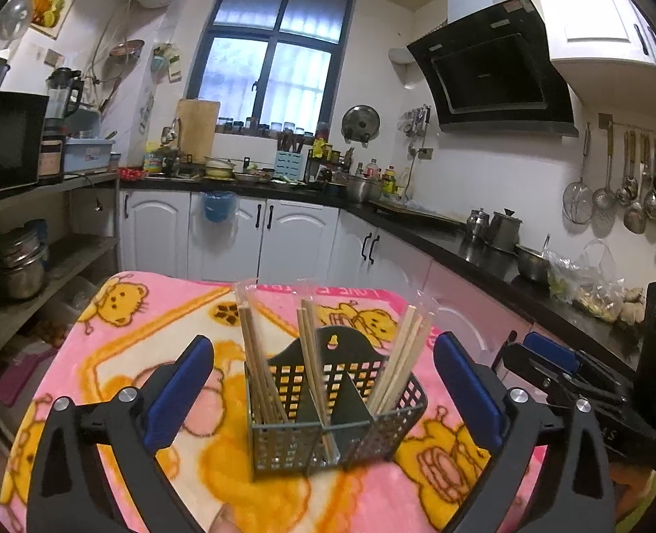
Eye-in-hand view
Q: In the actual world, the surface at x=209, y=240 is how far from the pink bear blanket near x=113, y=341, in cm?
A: 108.5
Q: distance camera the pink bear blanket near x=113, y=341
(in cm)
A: 34.2
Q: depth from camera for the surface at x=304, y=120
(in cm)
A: 187.6
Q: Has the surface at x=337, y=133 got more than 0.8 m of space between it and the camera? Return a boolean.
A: true
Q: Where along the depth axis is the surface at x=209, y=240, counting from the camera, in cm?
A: 135.7
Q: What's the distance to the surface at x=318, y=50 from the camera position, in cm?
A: 169.3
